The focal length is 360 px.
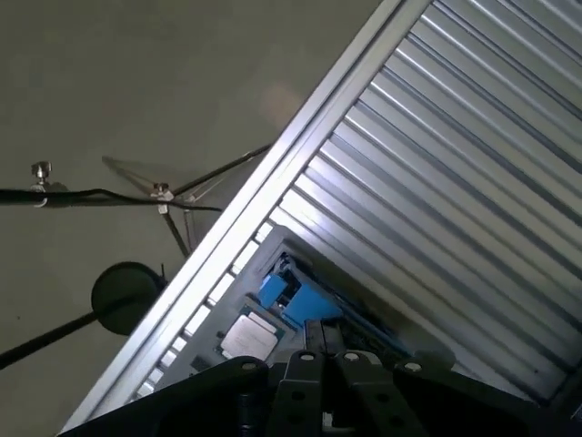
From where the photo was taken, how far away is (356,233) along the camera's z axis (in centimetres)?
34.3

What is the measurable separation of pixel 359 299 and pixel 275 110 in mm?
944

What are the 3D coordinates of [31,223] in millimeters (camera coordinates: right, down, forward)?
(-872, 10, 1175)

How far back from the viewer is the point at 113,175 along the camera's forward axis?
1168 mm

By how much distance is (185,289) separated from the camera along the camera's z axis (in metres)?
0.347

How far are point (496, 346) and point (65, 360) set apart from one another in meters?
1.349

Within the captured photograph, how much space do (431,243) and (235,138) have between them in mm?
936

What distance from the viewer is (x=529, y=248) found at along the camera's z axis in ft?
1.118

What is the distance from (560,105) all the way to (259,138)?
0.926 metres

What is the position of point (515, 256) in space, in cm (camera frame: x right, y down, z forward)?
(21.5, 3.4, 34.1)

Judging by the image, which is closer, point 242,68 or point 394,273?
point 394,273

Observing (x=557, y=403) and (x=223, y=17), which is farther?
(x=223, y=17)

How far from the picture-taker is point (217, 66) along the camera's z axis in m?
1.162

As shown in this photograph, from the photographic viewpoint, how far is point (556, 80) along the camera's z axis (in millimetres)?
336

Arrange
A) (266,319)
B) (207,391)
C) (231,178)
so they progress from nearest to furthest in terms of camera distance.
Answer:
(207,391) → (266,319) → (231,178)

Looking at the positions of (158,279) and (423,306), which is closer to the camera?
(423,306)

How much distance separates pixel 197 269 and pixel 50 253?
1106 millimetres

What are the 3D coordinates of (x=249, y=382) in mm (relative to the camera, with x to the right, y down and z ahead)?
(-12, 44, 97)

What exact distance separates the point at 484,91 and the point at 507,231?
13.6 cm

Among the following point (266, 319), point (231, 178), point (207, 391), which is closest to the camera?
point (207, 391)

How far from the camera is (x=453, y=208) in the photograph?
34.1 cm

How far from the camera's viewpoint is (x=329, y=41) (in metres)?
1.161

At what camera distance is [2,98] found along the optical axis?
3.785 ft
